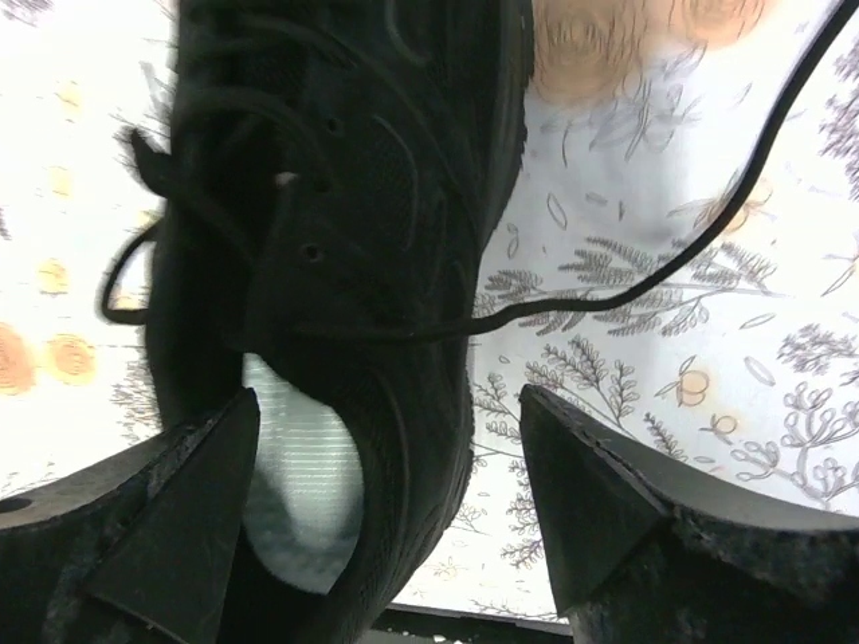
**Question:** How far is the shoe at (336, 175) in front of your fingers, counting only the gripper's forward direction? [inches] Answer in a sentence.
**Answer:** Only counting the approach direction, the shoe at (336, 175) is forward of the fingertip plane by 1 in.

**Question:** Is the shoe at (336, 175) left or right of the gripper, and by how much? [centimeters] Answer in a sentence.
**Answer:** The side offset from the fingertips to the shoe at (336, 175) works out to 1 cm left.

